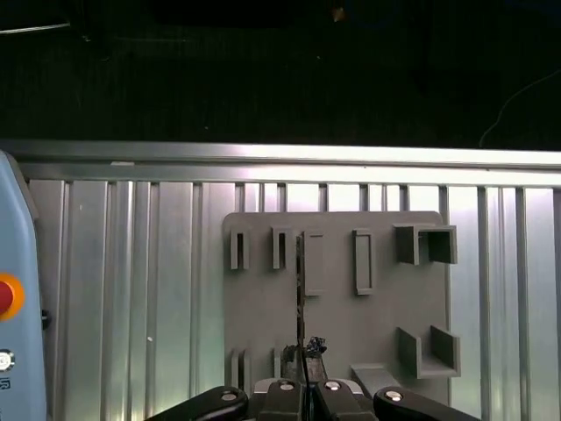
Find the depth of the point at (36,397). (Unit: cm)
27.0
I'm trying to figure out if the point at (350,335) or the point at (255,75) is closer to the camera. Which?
point at (350,335)
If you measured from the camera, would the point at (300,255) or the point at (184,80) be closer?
point at (300,255)
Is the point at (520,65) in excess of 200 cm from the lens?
no
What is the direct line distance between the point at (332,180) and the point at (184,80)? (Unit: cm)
95.0
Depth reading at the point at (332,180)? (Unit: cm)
33.3
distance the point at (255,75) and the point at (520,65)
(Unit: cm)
93.1
